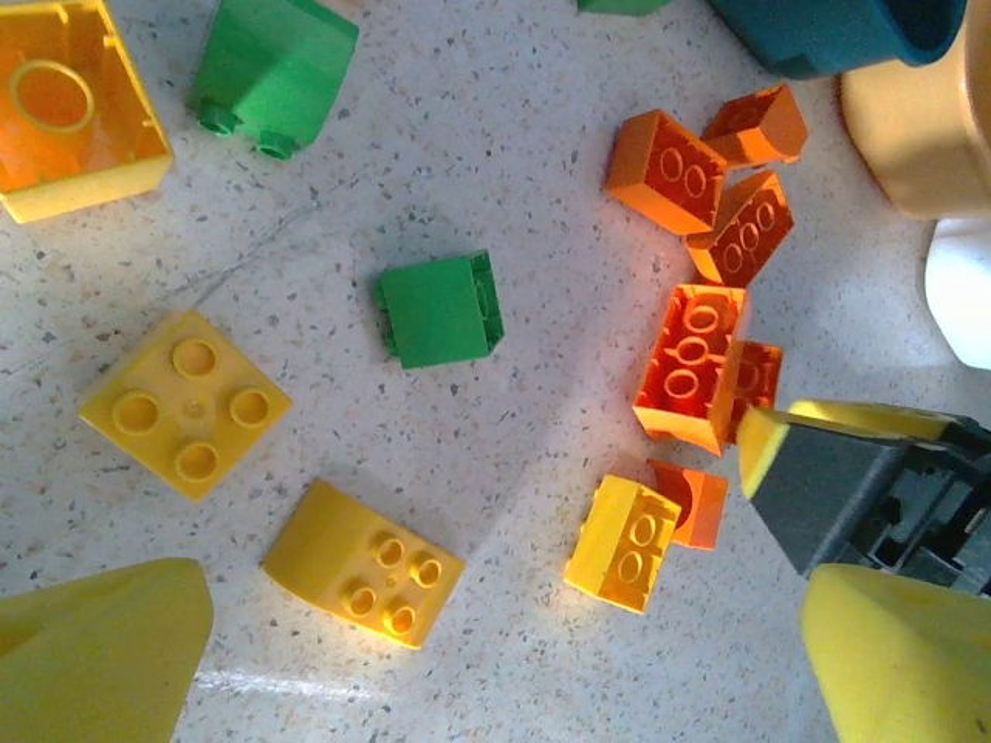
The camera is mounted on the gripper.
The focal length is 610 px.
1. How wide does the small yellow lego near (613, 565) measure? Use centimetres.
About 3.7 cm.
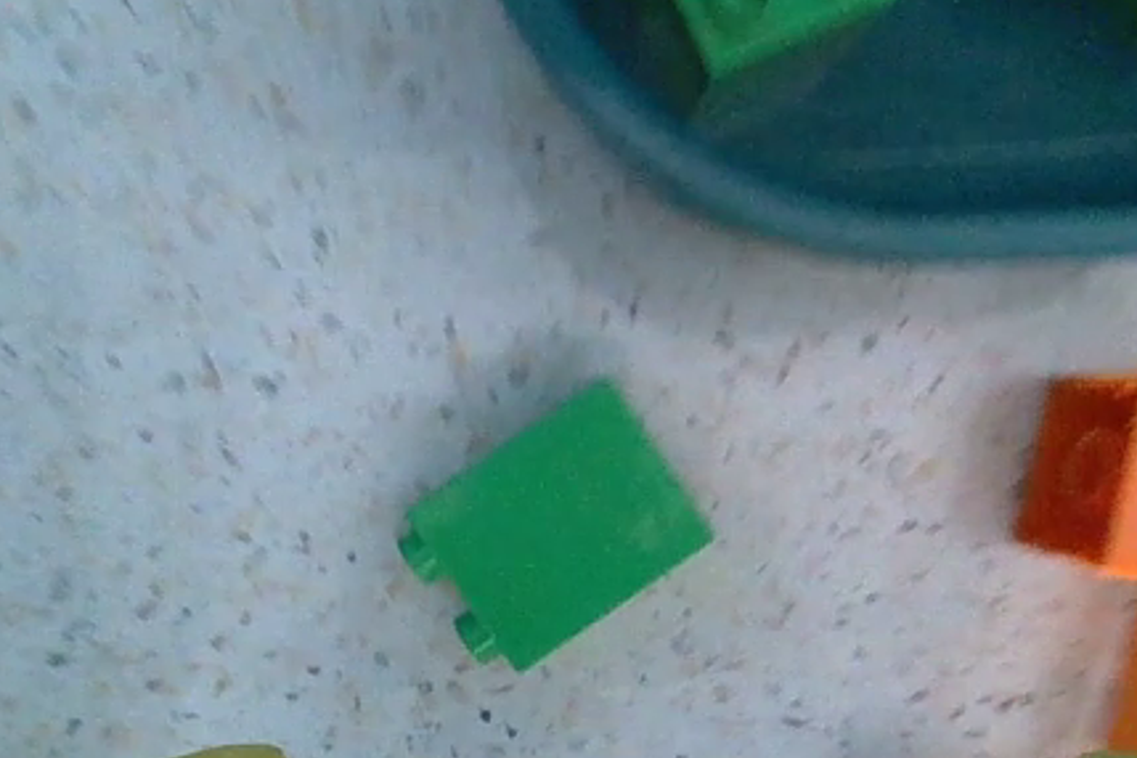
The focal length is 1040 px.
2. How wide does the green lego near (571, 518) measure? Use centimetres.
About 3.7 cm.
